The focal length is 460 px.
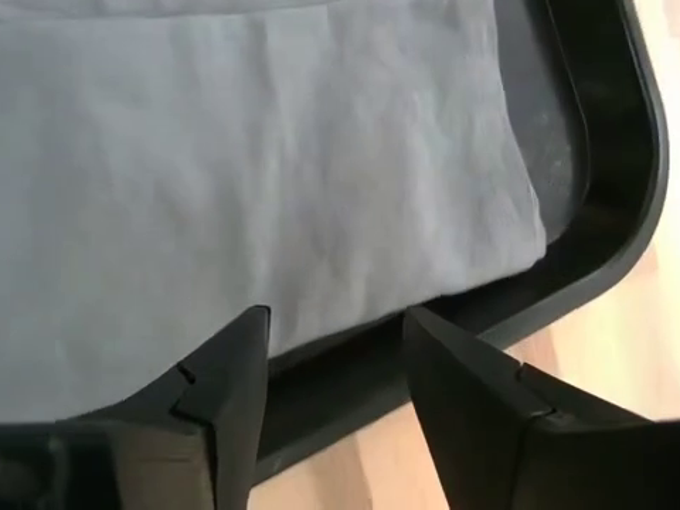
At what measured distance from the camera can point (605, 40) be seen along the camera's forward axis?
208mm

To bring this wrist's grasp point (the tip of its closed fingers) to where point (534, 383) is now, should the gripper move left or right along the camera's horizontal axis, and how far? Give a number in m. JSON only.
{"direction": "right", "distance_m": 0.027}

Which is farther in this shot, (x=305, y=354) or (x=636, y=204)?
(x=636, y=204)

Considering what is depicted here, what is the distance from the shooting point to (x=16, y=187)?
0.119m

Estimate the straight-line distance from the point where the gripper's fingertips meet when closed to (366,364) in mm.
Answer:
53

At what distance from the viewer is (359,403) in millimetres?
147

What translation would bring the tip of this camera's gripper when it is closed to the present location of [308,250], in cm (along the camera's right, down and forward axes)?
(-1.2, -1.9, 4.5)

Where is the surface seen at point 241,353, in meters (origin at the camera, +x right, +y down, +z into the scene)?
(-0.017, 0.017, 0.079)

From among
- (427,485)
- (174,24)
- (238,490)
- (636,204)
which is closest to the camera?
(238,490)

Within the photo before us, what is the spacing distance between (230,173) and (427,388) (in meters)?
0.092

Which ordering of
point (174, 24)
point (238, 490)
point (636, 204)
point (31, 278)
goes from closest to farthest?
point (238, 490), point (31, 278), point (174, 24), point (636, 204)

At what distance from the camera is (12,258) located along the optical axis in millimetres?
117

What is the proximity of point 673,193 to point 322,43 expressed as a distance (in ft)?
0.652

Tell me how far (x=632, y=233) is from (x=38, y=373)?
0.219 metres

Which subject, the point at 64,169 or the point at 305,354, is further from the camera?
the point at 305,354

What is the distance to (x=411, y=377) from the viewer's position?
0.099 meters

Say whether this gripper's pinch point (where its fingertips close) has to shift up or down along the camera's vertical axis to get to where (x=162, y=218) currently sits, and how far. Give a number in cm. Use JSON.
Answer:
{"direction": "up", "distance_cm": 2.9}

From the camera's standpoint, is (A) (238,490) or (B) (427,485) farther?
(B) (427,485)

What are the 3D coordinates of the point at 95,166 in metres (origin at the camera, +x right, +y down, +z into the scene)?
(-0.071, -0.026, 0.128)

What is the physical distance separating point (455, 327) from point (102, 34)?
12.9 centimetres

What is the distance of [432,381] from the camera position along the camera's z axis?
8.8 cm

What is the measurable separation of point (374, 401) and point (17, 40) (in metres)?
0.151

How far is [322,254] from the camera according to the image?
15.7 centimetres

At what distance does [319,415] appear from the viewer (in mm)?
143

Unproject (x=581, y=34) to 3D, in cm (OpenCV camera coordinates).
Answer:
(10.6, -9.7, 21.1)

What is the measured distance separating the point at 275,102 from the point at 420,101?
58 mm

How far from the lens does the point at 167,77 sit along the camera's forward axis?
0.138m
